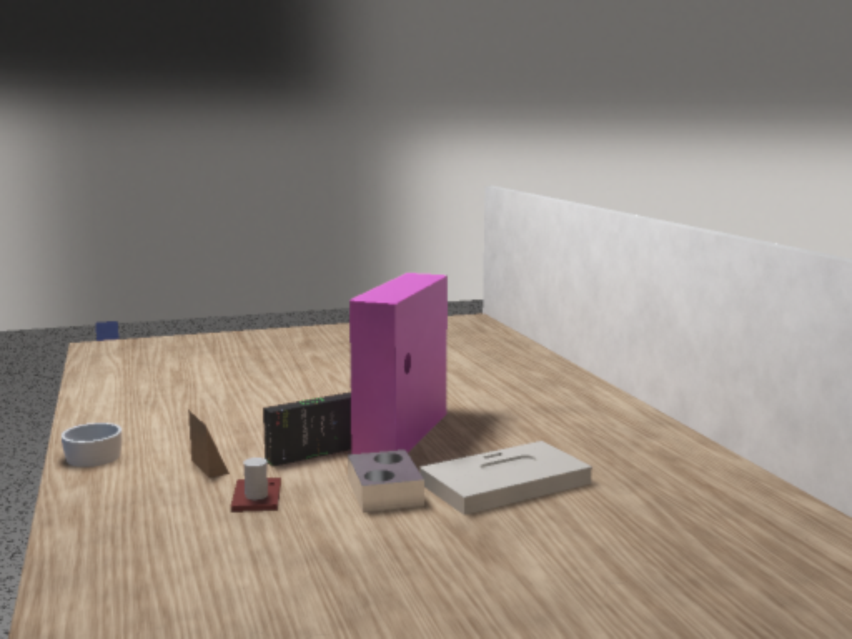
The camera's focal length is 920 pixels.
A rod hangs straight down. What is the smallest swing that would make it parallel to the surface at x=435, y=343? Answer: 0°
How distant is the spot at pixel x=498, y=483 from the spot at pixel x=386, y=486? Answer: 5.1 inches
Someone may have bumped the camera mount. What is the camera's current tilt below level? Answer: 13°
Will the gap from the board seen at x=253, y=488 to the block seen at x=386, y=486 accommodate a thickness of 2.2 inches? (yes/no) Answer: yes
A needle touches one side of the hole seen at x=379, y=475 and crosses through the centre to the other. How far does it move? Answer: 1.4 inches
